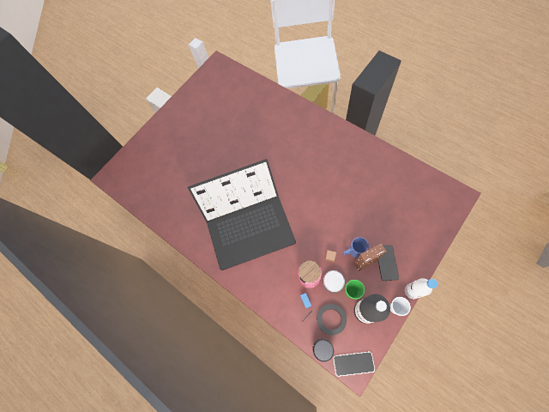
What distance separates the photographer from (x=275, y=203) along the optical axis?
4.887ft

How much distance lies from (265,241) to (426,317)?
4.495ft

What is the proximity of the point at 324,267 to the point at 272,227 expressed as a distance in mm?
283

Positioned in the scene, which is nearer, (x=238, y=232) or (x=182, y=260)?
(x=238, y=232)

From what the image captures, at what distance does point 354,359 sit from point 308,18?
84.59 inches

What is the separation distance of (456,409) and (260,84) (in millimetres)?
2184

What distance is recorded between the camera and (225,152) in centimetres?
162.3

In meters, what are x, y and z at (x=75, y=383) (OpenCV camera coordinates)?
(-1.320, 1.178, 2.196)

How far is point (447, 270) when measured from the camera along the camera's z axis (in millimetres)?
2231

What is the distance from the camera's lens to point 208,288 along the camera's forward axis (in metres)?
2.34

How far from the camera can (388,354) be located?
2085mm

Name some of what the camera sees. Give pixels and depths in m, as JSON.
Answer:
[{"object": "cup", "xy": [400, 306], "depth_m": 1.296}, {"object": "laptop", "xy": [243, 214], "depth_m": 1.485}, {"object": "bottle", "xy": [372, 309], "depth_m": 1.050}]

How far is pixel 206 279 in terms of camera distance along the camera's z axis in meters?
2.36

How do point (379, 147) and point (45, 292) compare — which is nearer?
point (45, 292)

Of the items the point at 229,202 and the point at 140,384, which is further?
the point at 229,202

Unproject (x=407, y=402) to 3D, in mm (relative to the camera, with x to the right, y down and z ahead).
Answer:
(801, 1183, 1985)

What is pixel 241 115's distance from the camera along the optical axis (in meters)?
1.69

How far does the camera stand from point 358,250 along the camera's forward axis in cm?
138.9
